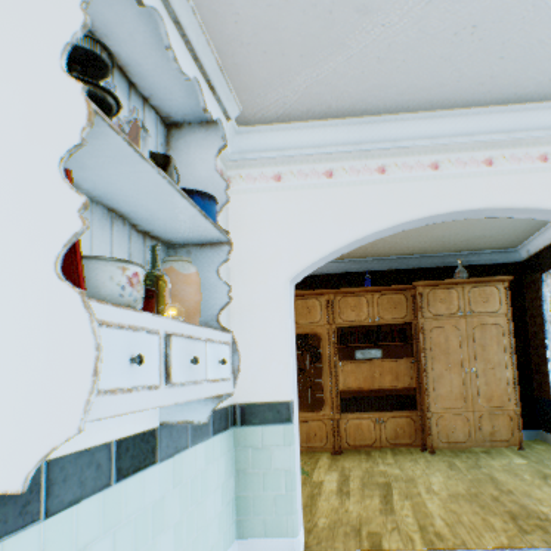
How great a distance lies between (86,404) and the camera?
1.05m

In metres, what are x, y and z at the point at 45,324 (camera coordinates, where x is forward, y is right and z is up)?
(1.10, -0.50, -0.11)

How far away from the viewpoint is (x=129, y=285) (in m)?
1.37

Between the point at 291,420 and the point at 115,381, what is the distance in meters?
2.41

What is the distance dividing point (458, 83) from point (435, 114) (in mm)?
357

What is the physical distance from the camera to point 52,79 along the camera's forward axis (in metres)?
1.21

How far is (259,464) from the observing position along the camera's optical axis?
3.38 metres

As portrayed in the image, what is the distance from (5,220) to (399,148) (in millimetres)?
3040

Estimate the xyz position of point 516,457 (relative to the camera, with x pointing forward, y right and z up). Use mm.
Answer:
(5982, 3308, -2493)

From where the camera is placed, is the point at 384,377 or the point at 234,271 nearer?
the point at 234,271

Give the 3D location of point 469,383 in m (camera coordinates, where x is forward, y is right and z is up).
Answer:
(6.70, 2.91, -1.62)

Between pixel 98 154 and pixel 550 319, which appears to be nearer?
pixel 98 154

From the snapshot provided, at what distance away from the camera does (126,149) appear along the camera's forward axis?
4.62ft

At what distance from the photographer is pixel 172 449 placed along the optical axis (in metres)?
2.36

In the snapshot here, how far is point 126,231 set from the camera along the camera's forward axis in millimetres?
2013

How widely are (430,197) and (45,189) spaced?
2.94 metres

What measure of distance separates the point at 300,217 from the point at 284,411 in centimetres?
147

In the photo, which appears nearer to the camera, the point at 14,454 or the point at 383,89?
the point at 14,454

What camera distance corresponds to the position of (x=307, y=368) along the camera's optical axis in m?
7.43

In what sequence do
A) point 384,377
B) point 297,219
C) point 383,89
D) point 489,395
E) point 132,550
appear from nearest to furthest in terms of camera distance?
point 132,550 < point 383,89 < point 297,219 < point 489,395 < point 384,377

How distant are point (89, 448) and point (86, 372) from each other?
2.54 feet

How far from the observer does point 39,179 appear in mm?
1170

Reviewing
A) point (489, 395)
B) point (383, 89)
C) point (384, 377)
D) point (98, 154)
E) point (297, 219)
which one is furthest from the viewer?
point (384, 377)
